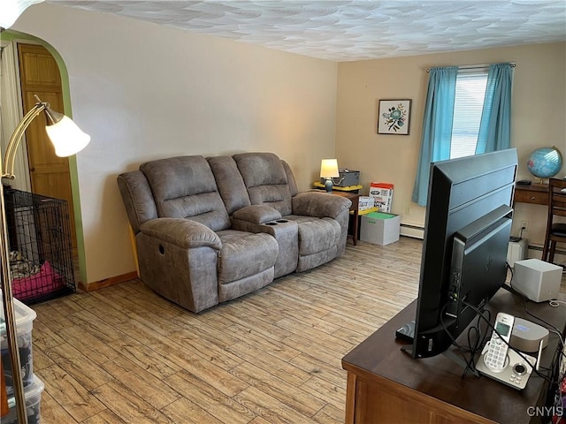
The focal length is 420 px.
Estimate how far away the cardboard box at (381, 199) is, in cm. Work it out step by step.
Edge pixels: (381, 182), (381, 211)
Real span across the view: about 38.6 cm
Span in the image = 211 - 182 = 29 px
Distance from the camera = focal length * real span / span in the image = 420 * 38.6 / 29 = 559.0 cm
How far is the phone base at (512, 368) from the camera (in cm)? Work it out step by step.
Edge pixels: (480, 354), (530, 375)
Real span across the view: about 14.9 cm
Span in the image = sqrt((530 - 480)^2 + (375 - 354)^2) = 54 px
Distance from the camera = focal length * real span / span in the image = 420 * 14.9 / 54 = 115.9 cm
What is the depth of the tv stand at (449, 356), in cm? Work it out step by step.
Edge pixels: (401, 348), (479, 374)
Real span across the view: about 24.5 cm
Span in the image = sqrt((479 - 401)^2 + (374 - 348)^2) = 82 px
Distance from the camera = focal length * real span / span in the image = 420 * 24.5 / 82 = 125.5 cm
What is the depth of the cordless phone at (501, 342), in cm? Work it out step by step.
Edge pixels: (503, 312), (493, 371)
Real span across the view: about 16.8 cm
Span in the image = sqrt((503 - 493)^2 + (371 - 312)^2) = 60 px
Distance from the camera = focal length * real span / span in the image = 420 * 16.8 / 60 = 117.6 cm
